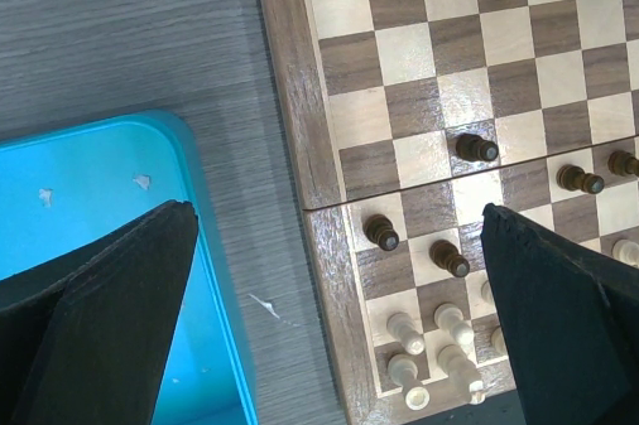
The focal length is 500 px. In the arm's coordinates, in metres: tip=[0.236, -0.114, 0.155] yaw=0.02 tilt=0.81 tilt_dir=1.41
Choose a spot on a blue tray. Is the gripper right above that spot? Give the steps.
Blue tray: at (3, 230)
Spot straight below the gripper: (296, 167)
Error right in the picture ≈ -0.153 m
Error up in the picture ≈ -0.033 m
Picture right, in the arm's axes = (cos(yaw), sin(yaw)) = (cos(0.02), sin(0.02)) = (1.000, 0.020)
Picture up, in the arm's axes = (-sin(yaw), cos(yaw)) = (-0.020, 1.000)
Move = error right * picture right + error up * picture up = -0.153 * (1.000, 0.020) + (-0.033) * (-0.020, 1.000) = (-0.152, -0.036) m
New position = tip + move = (0.236, -0.114) + (-0.152, -0.036) = (0.084, -0.150) m
Distance to move = sqrt((-0.152)^2 + (-0.036)^2) = 0.156 m
Lined up (within 0.02 m)? 0.156 >= 0.02, so no
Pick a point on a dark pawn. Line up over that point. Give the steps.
Dark pawn: at (379, 231)
Spot straight below the gripper: (296, 167)
Error right in the picture ≈ 0.042 m
Error up in the picture ≈ -0.033 m
Picture right, in the arm's axes = (cos(yaw), sin(yaw)) = (cos(0.02), sin(0.02)) = (1.000, 0.020)
Picture up, in the arm's axes = (-sin(yaw), cos(yaw)) = (-0.020, 1.000)
Move = error right * picture right + error up * picture up = 0.042 * (1.000, 0.020) + (-0.033) * (-0.020, 1.000) = (0.043, -0.032) m
New position = tip + move = (0.236, -0.114) + (0.043, -0.032) = (0.279, -0.146) m
Distance to move = sqrt(0.043^2 + (-0.032)^2) = 0.054 m
Lined up before the move (within 0.02 m)? 0.054 >= 0.02, so no
